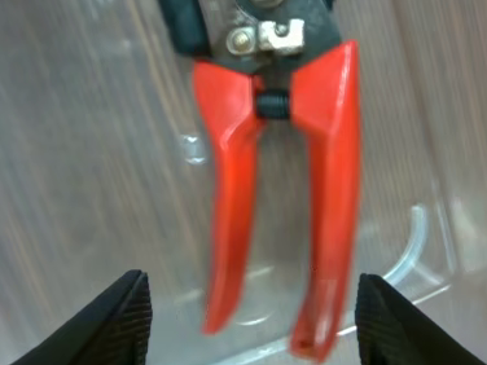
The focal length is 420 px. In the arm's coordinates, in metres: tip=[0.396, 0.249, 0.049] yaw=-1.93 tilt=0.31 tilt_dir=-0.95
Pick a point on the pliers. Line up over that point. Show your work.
Pliers: pixel (280, 36)
Where the gripper would land: (232, 230)
Gap right in the picture ≈ 0.013 m
Gap up in the picture ≈ 0.058 m
Picture right, in the arm's axes = (cos(yaw), sin(yaw)) = (cos(-1.93), sin(-1.93)) = (-0.352, -0.936)
Picture up, in the arm's axes = (-sin(yaw), cos(yaw)) = (0.936, -0.352)
Move = gap right × picture right + gap up × picture up = 0.013 × (-0.352, -0.936) + 0.058 × (0.936, -0.352) = (0.050, -0.033) m
Goal = tip + move = (0.396, 0.249) + (0.050, -0.033) = (0.446, 0.216) m
Distance to move = √(0.050² + (-0.033)²) = 0.060 m
Lined up already (within 0.02 m)? 0.060 ≥ 0.02, so no
